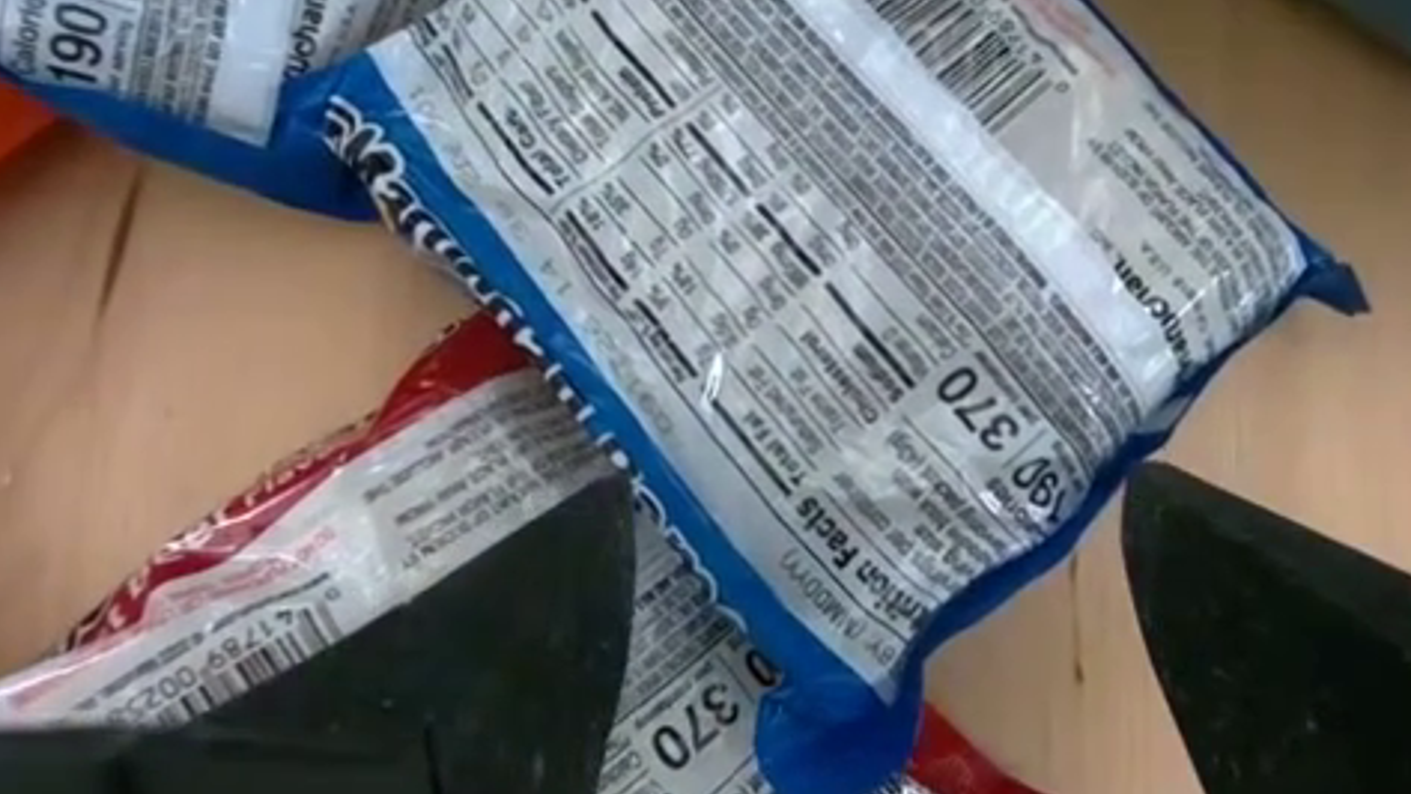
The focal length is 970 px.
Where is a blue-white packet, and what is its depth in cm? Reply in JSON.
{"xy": [884, 261], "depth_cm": 12.2}
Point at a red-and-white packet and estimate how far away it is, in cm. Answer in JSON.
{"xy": [434, 479], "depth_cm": 12.7}
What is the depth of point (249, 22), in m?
0.14
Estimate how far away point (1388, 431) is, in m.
0.16
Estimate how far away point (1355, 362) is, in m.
0.16
